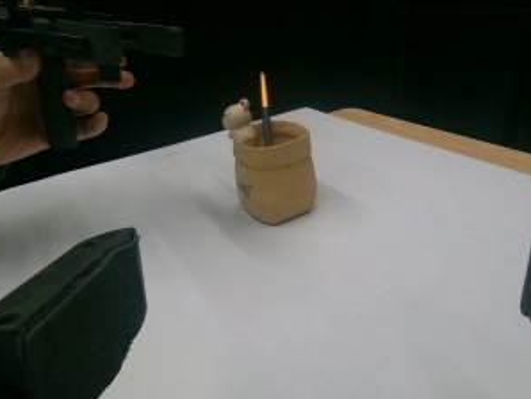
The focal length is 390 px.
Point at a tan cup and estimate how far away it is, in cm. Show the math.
Pixel: (275, 173)
Opposite edges: (235, 178), (313, 167)
Size in pixels = √((313 − 235)² + (178 − 167)²) = 79 px
Real size ≈ 7.2 cm
Distance = focal length × real size / size in pixels = 390 × 7.2 / 79 = 35.5 cm
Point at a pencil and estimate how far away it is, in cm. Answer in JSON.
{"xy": [268, 129], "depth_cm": 36.1}
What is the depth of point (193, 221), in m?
0.383
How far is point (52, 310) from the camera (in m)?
0.058
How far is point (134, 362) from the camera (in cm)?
23.6
